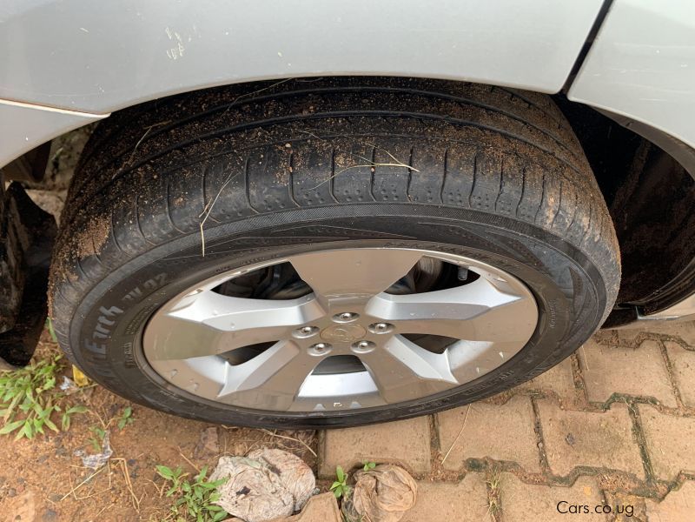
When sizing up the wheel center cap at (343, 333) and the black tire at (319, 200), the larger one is the black tire.
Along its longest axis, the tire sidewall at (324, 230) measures 61 cm.
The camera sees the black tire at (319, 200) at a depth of 95 cm.
